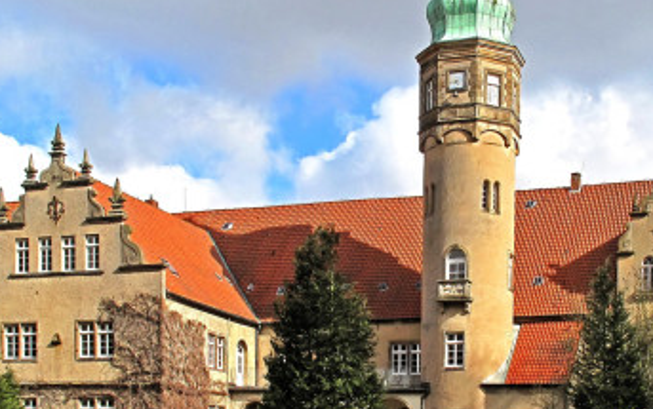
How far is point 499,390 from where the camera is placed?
38.3 metres

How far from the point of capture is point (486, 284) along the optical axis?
3874cm

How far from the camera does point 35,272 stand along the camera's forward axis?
38897 mm

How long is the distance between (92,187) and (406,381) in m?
12.1

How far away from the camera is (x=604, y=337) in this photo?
29696mm

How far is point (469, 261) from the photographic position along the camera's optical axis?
38.8 metres

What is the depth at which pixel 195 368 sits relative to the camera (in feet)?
125

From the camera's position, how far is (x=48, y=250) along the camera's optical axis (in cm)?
3889

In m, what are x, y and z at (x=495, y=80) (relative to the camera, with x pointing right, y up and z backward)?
(5.76, 4.21, -39.89)

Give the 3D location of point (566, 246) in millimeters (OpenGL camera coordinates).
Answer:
(8521, -1492, -41546)

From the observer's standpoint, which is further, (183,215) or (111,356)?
(183,215)

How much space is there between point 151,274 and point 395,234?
10855 mm

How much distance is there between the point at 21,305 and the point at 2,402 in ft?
19.2

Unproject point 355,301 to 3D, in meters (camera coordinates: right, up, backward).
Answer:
(0.62, -2.10, -25.65)

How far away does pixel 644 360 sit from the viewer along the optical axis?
33.0m

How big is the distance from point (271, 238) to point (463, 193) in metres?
9.72

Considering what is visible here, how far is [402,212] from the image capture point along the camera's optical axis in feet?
149

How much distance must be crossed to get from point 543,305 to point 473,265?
3.35 metres

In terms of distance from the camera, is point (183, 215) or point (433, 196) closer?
point (433, 196)

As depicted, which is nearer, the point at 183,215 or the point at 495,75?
the point at 495,75

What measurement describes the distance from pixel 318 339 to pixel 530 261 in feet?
60.4
